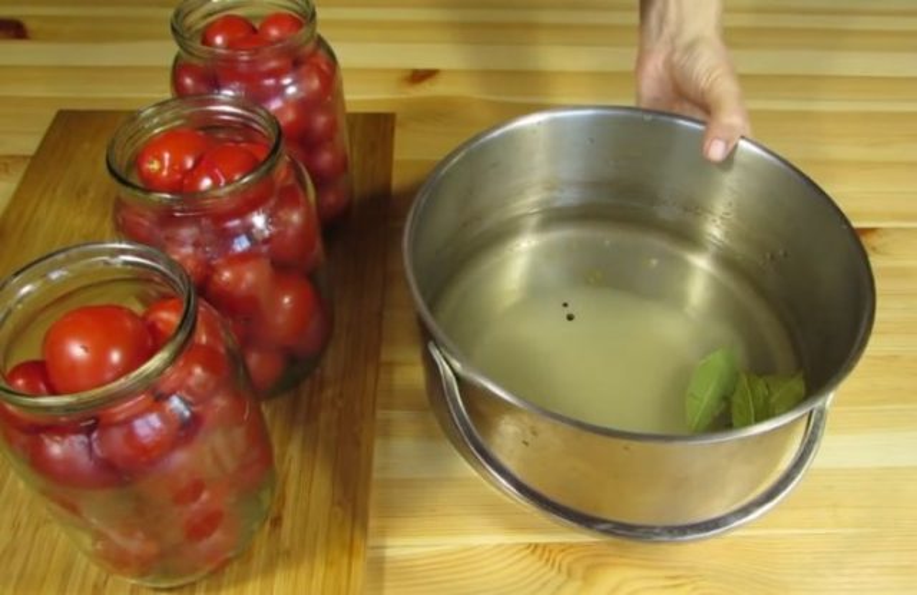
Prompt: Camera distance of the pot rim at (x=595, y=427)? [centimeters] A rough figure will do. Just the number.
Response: 62

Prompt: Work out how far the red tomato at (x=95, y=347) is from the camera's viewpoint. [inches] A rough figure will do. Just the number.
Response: 23

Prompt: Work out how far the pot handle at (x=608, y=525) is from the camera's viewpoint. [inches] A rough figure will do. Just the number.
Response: 27

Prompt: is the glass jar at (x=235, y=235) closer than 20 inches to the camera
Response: no

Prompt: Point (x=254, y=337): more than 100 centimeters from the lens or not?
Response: no

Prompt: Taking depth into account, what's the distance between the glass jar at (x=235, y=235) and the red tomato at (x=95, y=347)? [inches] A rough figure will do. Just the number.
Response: 5

